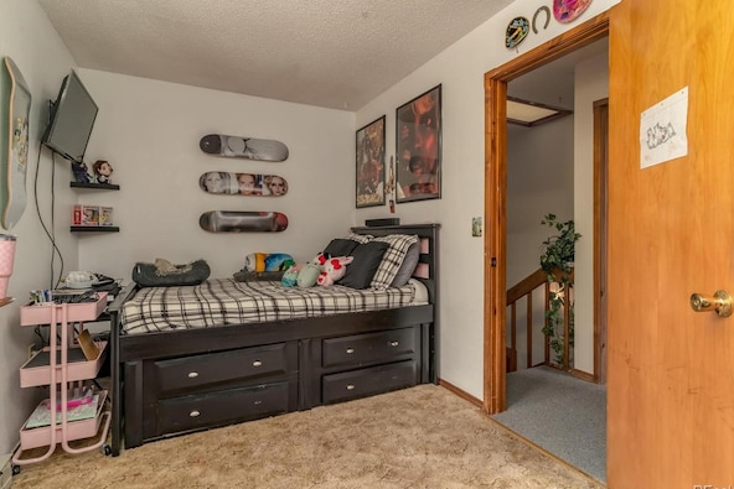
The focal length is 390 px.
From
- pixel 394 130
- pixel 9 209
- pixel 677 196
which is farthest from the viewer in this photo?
pixel 394 130

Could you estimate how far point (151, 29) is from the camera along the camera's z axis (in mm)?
2582

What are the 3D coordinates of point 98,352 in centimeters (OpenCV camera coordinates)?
(-148, 59, 218)

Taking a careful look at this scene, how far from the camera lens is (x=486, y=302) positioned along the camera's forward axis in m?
2.44

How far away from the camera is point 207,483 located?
5.80 ft

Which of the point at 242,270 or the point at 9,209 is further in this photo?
the point at 242,270

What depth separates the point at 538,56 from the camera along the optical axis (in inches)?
81.9

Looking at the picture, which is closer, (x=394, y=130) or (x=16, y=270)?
(x=16, y=270)

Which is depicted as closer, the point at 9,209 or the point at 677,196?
the point at 677,196

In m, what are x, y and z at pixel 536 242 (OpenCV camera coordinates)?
(2.01, -0.03, 4.53)

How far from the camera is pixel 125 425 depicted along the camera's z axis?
6.77ft

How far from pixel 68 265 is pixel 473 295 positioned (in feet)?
9.75

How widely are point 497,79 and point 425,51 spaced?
756mm

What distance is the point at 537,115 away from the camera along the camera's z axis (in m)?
4.28

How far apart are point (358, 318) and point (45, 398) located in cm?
197

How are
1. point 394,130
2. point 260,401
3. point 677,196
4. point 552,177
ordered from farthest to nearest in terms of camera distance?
point 552,177, point 394,130, point 260,401, point 677,196

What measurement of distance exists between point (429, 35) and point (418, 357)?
230 centimetres

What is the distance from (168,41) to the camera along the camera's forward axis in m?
2.76

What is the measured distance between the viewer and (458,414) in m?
2.41

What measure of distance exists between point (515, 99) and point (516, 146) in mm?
1501

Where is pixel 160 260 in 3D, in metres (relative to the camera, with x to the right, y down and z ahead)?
(-1.69, 0.13, 3.21)

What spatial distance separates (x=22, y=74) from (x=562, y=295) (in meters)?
3.94

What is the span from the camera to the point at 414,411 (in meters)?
2.44
